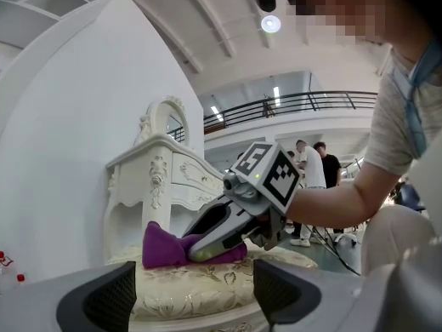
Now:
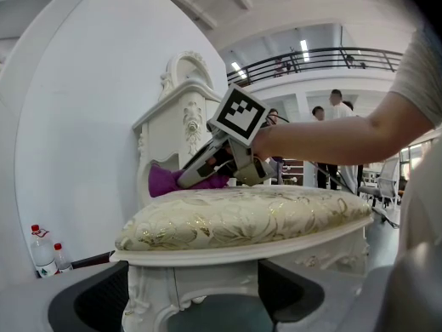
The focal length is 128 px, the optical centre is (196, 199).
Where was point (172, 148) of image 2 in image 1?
[138, 196]
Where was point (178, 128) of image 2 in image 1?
[144, 178]
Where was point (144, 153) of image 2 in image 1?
[114, 194]
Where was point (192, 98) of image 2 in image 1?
[160, 152]
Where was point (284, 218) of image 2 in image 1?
[201, 301]
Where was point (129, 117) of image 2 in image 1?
[104, 156]
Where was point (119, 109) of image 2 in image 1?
[95, 146]
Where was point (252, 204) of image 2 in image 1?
[176, 287]
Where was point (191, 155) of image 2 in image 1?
[153, 208]
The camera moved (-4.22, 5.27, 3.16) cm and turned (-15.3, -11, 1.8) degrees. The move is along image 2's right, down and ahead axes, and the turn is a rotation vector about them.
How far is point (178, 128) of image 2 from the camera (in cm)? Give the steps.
Match in image 1: (144, 178)
Lens distortion: too large to triangulate
Depth ~ 39.3 cm
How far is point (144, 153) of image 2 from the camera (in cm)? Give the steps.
Match in image 1: (114, 194)
Lens distortion: too large to triangulate
Depth ~ 56.1 cm
